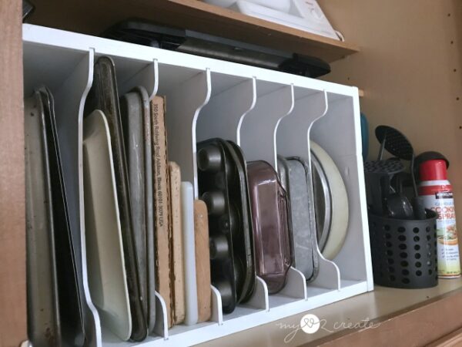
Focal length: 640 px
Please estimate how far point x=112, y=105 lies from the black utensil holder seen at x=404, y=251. 2.0 ft
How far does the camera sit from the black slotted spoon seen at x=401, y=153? 4.4 ft
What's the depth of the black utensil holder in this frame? 3.9 ft
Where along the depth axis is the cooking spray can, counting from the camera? 4.1 ft
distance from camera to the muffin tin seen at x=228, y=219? 3.4 ft
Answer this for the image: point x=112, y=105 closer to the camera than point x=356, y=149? yes
